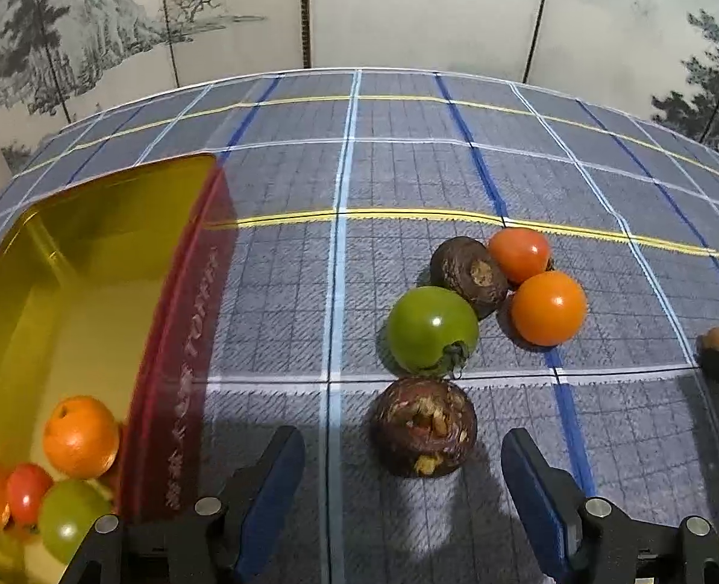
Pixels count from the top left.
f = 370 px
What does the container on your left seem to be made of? It seems to be made of shiny, smooth plastic.
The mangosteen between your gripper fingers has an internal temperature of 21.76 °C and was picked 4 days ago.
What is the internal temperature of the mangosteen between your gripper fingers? 21.76 °C
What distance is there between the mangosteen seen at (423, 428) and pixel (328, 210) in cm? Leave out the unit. 15.4
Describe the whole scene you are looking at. A table covered with a grey checked cloth holds a small group of round fruits, including dark mangosteens and green and orange ones. To the left is a yellow and red container with more fruit in it, and pale panels painted with trees and mountains stand behind the table. My two gripper fingers are visible at the bottom.
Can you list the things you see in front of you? I see mangosteens, green, red and orange round fruits, a container holding some fruit, a checked cloth, and a painted backdrop.
